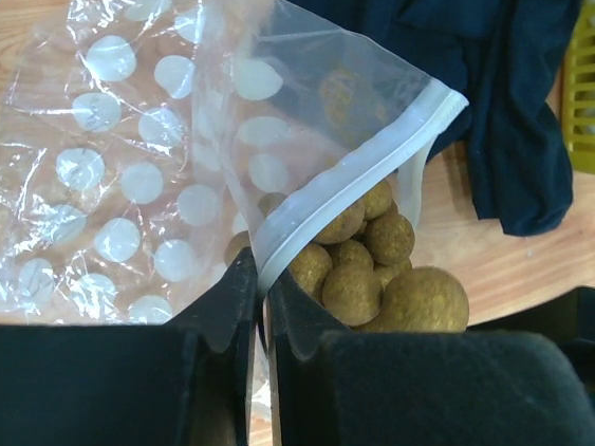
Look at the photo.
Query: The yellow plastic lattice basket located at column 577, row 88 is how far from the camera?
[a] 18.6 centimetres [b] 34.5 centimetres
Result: [b]
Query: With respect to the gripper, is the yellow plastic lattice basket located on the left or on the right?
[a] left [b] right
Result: [b]
